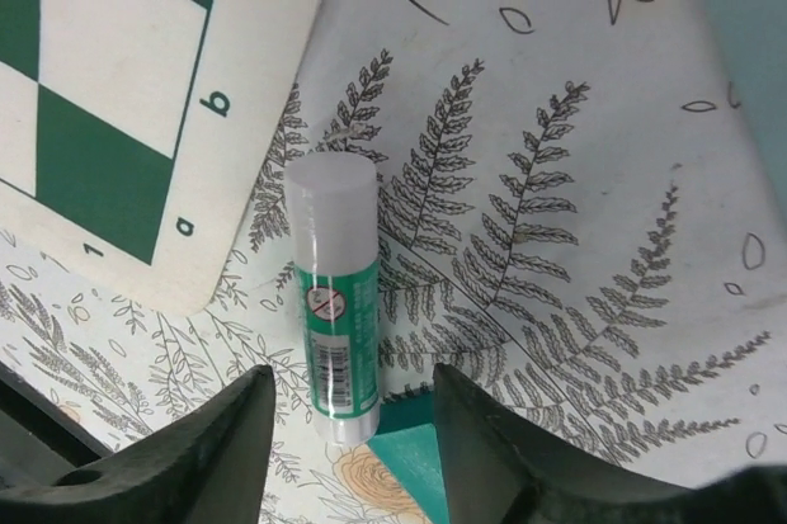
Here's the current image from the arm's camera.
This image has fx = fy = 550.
For a two-finger grasp, how wide is the glue stick? Report lengths in centimetres.
Approx. 1.8 cm
what is distance of the glue stick to the camera
Report lengths in centimetres.
Approx. 11.2 cm
